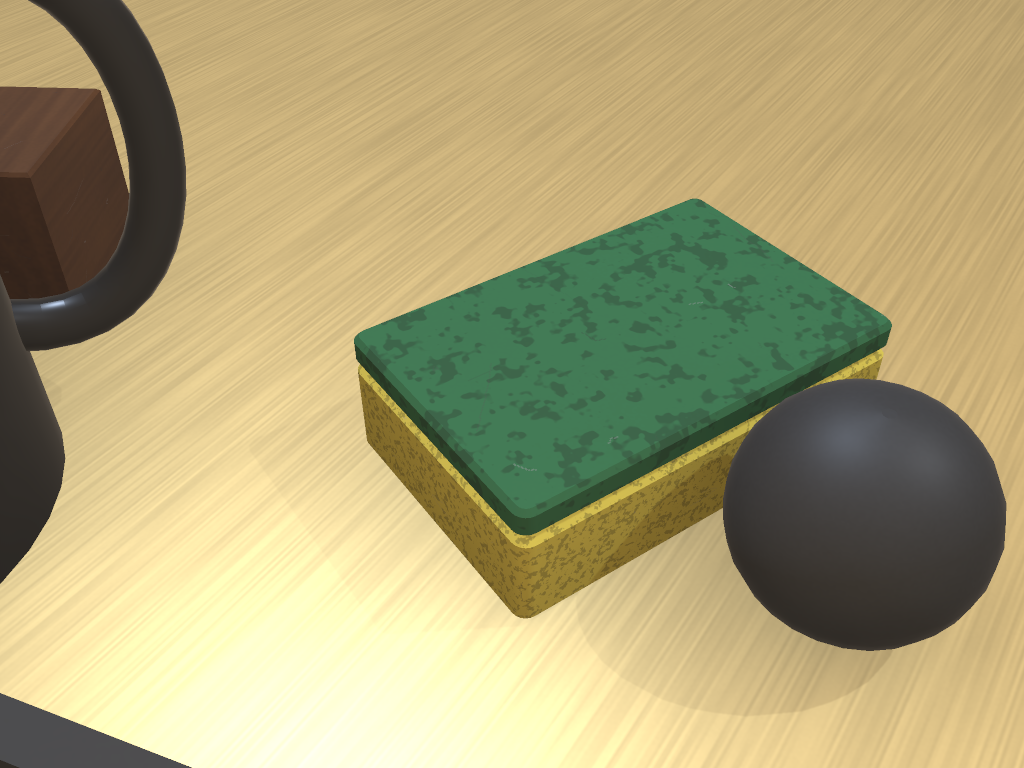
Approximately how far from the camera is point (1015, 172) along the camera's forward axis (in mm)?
293

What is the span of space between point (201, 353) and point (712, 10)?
239mm

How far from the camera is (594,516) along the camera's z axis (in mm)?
172

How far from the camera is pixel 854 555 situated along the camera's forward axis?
0.493 feet

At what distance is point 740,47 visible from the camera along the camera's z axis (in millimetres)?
357

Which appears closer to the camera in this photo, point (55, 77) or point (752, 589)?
point (752, 589)

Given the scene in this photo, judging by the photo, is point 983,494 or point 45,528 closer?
point 983,494

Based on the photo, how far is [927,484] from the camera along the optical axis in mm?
150

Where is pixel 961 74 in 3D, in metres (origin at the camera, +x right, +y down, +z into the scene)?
(0.144, -0.099, 0.340)

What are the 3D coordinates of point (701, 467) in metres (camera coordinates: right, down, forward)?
(0.033, 0.014, 0.184)

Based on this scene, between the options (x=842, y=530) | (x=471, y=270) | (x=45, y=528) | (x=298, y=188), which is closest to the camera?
(x=842, y=530)

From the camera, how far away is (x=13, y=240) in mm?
227

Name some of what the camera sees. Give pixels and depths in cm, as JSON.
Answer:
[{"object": "ball", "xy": [864, 514], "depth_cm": 15.0}]

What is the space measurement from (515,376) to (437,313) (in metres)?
0.023

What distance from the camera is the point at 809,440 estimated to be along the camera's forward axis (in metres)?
0.157

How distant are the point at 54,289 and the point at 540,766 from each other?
15.1 cm

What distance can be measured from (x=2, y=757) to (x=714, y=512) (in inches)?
5.45

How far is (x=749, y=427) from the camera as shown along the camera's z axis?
18.7 cm
